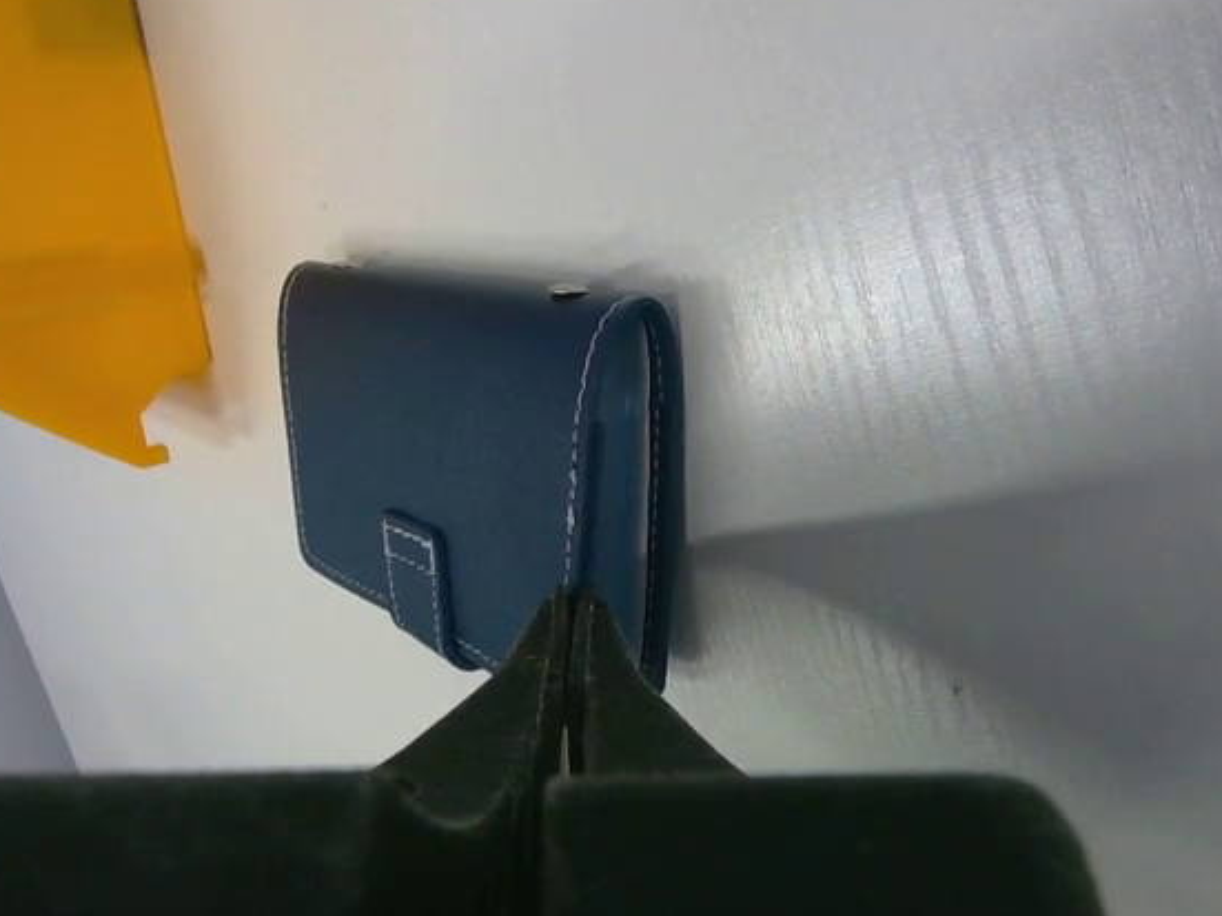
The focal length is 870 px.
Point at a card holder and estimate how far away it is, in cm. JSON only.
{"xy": [486, 431], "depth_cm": 15.6}
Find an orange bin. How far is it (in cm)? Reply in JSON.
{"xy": [47, 260], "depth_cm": 23.0}
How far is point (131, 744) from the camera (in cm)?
52.9
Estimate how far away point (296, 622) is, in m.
0.296
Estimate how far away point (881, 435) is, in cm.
12.7
